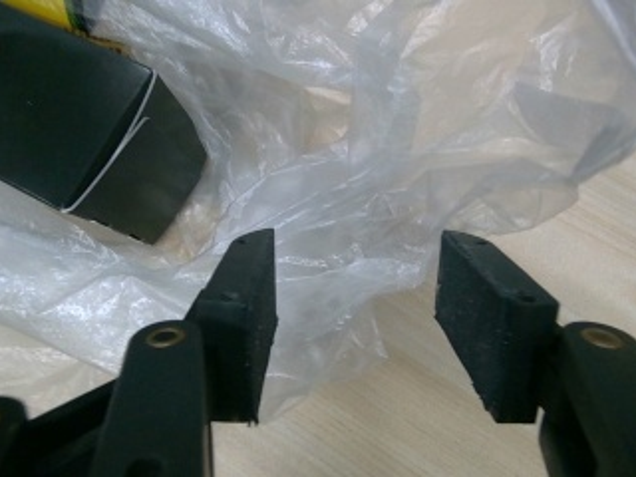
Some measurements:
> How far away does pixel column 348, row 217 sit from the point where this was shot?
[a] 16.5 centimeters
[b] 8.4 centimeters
[a]
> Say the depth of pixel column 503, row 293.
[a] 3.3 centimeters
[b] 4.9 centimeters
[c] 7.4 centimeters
[c]
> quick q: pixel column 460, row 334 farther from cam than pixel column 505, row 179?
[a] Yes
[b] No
[b]
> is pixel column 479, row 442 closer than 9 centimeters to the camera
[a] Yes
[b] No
[b]
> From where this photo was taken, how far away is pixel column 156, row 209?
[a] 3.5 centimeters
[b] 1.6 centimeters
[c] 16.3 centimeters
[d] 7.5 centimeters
[c]
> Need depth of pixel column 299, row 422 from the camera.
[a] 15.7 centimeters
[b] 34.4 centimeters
[a]
